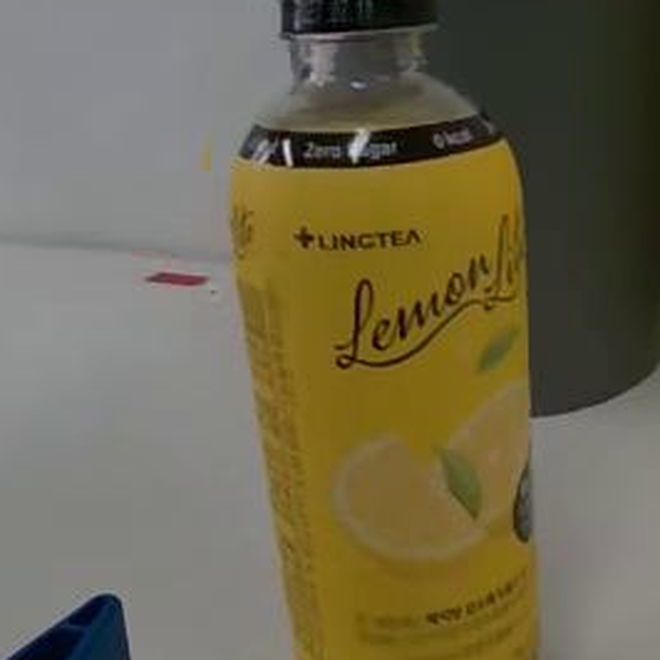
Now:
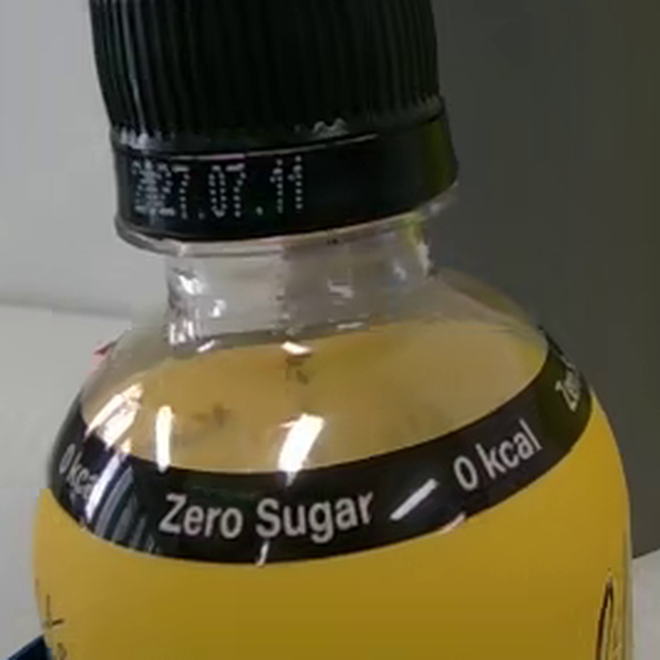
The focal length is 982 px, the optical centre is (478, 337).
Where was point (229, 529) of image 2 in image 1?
[335, 154]
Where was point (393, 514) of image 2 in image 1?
[405, 152]
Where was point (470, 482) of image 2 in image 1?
[440, 145]
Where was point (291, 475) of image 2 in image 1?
[361, 133]
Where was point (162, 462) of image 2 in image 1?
[302, 131]
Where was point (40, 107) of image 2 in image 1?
[96, 72]
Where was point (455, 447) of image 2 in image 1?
[433, 130]
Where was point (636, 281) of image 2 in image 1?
[575, 189]
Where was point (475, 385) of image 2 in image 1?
[442, 109]
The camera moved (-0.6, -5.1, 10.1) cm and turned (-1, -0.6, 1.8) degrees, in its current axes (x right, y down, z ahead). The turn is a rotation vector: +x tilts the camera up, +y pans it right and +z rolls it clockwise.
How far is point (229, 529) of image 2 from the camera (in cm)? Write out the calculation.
In image 1: (335, 154)
Lens distortion: small
Corrected for the turn = (335, 154) rotated by (1, 0.6, -1.8) degrees = (339, 141)
Disparity in y = 141 - 529 = -388 px
Pixels from centre = 141 - 337 = -196 px
Depth = (focal length × move down - pixels from centre × move ahead) / disparity = (982 × (-5.1) - (-196) × 10.1) / (-388) = (-5008.2 - (-1979.6)) / (-388) = -3028.6 / (-388) = 7.8 cm
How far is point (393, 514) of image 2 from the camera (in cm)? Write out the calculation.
In image 1: (405, 152)
Lens distortion: small
Corrected for the turn = (405, 152) rotated by (1, 0.6, -1.8) degrees = (409, 137)
Disparity in y = 137 - 514 = -377 px
Pixels from centre = 137 - 337 = -200 px
Depth = (focal length × move down - pixels from centre × move ahead) / disparity = (982 × (-5.1) - (-200) × 10.1) / (-377) = (-5008.2 - (-2020)) / (-377) = -2988.2 / (-377) = 7.9 cm
